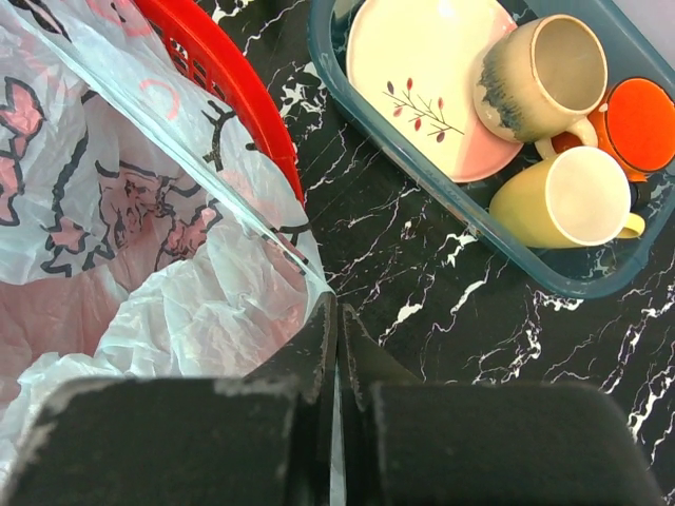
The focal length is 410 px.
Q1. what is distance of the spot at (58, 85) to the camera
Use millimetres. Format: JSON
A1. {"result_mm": 162}

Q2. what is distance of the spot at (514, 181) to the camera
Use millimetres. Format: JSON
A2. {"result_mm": 377}

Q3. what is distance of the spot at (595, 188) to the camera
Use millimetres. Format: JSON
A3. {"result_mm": 340}

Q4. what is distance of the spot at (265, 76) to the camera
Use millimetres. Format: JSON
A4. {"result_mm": 383}

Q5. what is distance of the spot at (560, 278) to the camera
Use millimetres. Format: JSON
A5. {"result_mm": 343}

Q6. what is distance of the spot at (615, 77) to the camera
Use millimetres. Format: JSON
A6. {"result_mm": 407}

